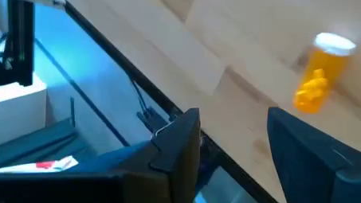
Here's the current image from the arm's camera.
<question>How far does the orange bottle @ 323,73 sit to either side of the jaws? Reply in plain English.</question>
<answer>The side offset from the fingertips to the orange bottle @ 323,73 works out to 3.1 in to the right.</answer>
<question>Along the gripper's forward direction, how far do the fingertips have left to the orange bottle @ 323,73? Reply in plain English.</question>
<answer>The along-axis distance from the fingertips to the orange bottle @ 323,73 works out to 3.9 in.</answer>
